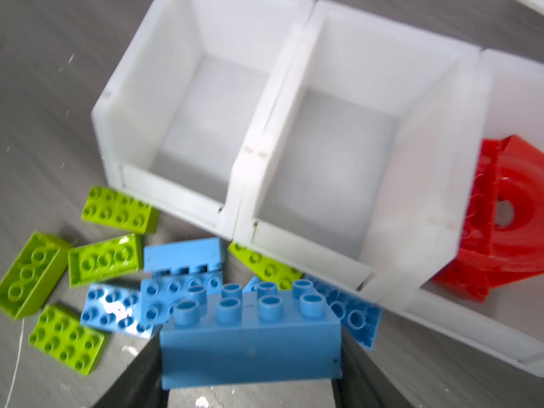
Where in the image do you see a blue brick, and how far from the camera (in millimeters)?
(250, 339), 75 millimeters

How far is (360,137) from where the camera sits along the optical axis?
23.8 centimetres

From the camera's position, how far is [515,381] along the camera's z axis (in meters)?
0.204

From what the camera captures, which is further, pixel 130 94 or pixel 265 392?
pixel 265 392

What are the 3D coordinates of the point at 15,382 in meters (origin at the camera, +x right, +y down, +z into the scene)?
(-0.231, 0.150, 0.183)

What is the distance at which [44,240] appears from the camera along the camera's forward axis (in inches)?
7.31

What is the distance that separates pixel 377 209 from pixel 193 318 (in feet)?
0.616

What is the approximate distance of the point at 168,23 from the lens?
182 millimetres

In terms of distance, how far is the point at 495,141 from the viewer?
19.1 centimetres

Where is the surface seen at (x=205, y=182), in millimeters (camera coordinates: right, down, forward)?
(-68, -20, 225)

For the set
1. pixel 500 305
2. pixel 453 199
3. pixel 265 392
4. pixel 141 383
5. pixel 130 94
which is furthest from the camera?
pixel 500 305

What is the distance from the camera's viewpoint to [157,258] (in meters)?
0.180

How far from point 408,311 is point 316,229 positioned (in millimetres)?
89

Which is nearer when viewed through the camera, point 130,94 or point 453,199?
point 453,199

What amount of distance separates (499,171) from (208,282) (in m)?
0.236

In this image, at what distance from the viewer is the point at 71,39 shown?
255 millimetres

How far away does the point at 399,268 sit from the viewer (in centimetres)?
15.7

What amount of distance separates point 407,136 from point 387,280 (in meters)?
0.121
